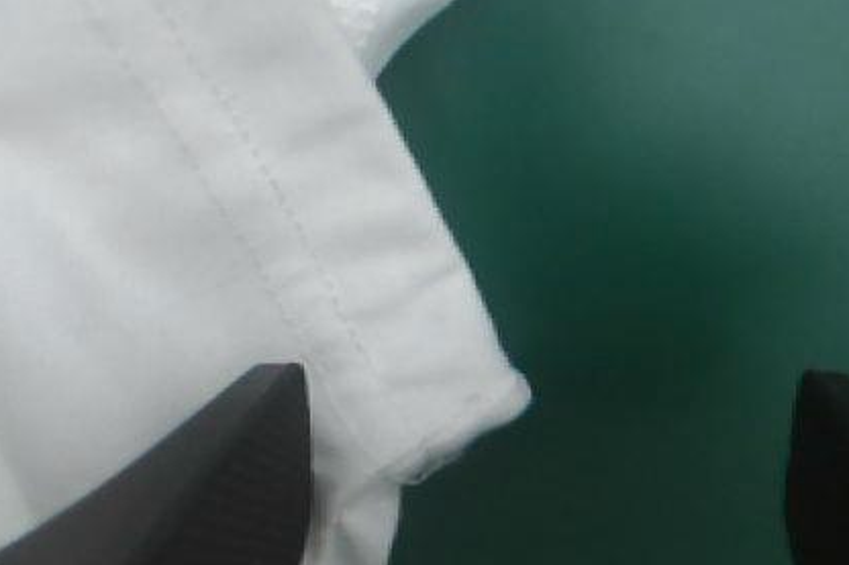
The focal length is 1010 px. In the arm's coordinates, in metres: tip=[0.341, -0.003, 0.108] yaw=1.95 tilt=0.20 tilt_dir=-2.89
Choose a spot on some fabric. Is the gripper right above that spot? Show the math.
Fabric: pixel (160, 192)
Going straight down, the gripper lands at: (544, 358)
Gap right in the image ≈ -0.046 m
Gap up in the image ≈ 0.029 m
Image right, in the arm's axes = (cos(yaw), sin(yaw)) = (cos(1.95), sin(1.95)) = (-0.370, 0.929)
Image up, in the arm's axes = (-sin(yaw), cos(yaw)) = (-0.929, -0.370)
Move = gap right × image right + gap up × image up = -0.046 × (-0.370, 0.929) + 0.029 × (-0.929, -0.370) = (-0.010, -0.053) m
Goal = tip + move = (0.341, -0.003) + (-0.010, -0.053) = (0.331, -0.056) m
Distance to move = √((-0.010)² + (-0.053)²) = 0.054 m
Lined up (within 0.02 m)? 0.054 ≥ 0.02, so no
